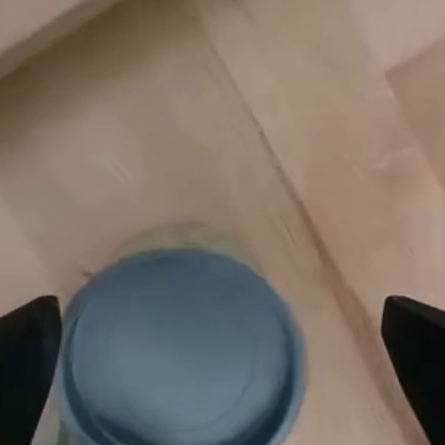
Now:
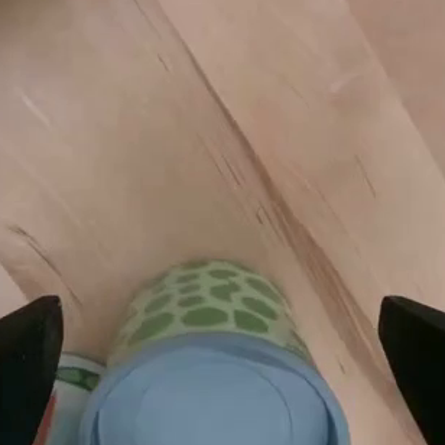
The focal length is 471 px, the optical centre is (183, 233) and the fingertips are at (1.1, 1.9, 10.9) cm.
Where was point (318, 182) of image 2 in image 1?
[362, 243]
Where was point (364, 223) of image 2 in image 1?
[401, 281]
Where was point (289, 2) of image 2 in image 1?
[347, 92]
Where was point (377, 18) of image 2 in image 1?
[420, 111]
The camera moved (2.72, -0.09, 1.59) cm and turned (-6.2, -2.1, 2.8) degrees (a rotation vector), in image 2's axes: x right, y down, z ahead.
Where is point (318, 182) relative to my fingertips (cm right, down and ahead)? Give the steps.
Match in image 1: (362, 243)
Lens distortion: small
Without the rotation = (362, 243) rotated by (6.2, 2.1, -2.8) degrees = (382, 182)
Parallax in x = 382 - 318 = 64 px
Pixels from centre = 382 - 183 = 199 px
Depth = (focal length * move right - pixels from centre * move ahead) / parallax = (471 * 2.72 - 199 * 1.59) / 64 = (1281.12 - 316.41) / 64 = 964.71 / 64 = 15.1 cm
Right of the camera = (x - centre x) * depth / focal length = (318 - 183) * 15.1 / 471 = 4.3 cm
Down from the camera = (y - centre y) * depth / focal length = (182 - 233) * 15.1 / 471 = -1.6 cm
From the fingertips = (right, down, depth) - fingertips = (4.3, -1.6, 15.1) - (1.1, 1.9, 10.9) = (3.2, -3.5, 4.2) cm
Between the fingers? no
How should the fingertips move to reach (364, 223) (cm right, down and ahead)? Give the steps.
Match in image 1: (401, 281)
Lens distortion: small
Without the rotation = (401, 281) rotated by (6.2, 2.1, -2.8) degrees = (422, 219)
Parallax in x = 422 - 364 = 58 px
Pixels from centre = 422 - 183 = 239 px
Depth = (focal length * move right - pixels from centre * move ahead) / parallax = (471 * 2.72 - 239 * 1.59) / 58 = (1281.12 - 380.01) / 58 = 901.11 / 58 = 15.5 cm
Right of the camera = (x - centre x) * depth / focal length = (364 - 183) * 15.5 / 471 = 6.0 cm
Down from the camera = (y - centre y) * depth / focal length = (223 - 233) * 15.5 / 471 = -0.3 cm
From the fingertips = (right, down, depth) - fingertips = (6.0, -0.3, 15.5) - (1.1, 1.9, 10.9) = (4.9, -2.2, 4.6) cm
Between the fingers? no
